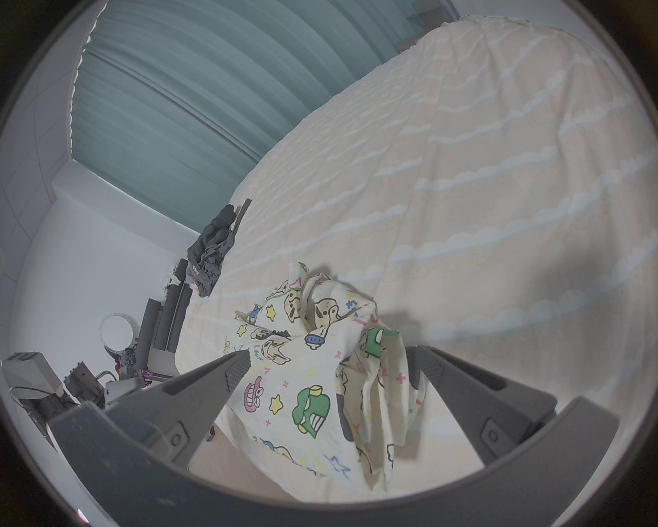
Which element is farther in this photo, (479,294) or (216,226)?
(216,226)

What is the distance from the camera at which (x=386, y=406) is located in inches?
3.82

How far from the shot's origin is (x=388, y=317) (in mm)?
161

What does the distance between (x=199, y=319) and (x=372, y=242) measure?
0.734 meters

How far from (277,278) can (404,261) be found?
0.749ft

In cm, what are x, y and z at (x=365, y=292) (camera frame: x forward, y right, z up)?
(19.3, 4.1, -3.1)

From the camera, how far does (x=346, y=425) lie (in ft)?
0.280

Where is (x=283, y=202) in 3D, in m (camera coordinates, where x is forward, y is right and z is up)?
(0.461, -0.121, 0.165)

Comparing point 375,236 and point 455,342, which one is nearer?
point 455,342

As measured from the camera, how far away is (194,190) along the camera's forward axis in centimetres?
164.3

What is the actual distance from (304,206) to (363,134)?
21.5cm

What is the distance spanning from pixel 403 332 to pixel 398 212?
0.137 meters

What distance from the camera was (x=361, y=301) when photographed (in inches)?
6.96

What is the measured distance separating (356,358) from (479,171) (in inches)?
8.85

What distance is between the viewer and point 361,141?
1.090 ft

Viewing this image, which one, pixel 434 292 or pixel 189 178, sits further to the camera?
pixel 189 178

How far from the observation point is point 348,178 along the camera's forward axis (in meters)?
0.305

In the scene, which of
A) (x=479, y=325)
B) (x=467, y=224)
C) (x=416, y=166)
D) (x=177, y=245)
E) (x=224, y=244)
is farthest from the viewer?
(x=177, y=245)

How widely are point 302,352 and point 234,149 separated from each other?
175.4 centimetres

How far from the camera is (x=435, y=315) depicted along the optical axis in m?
0.134

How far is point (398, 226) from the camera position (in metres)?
0.195

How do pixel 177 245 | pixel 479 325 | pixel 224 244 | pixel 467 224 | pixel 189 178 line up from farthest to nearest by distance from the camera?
pixel 177 245 → pixel 189 178 → pixel 224 244 → pixel 467 224 → pixel 479 325

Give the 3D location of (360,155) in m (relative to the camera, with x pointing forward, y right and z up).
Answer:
(0.309, 0.062, 0.209)
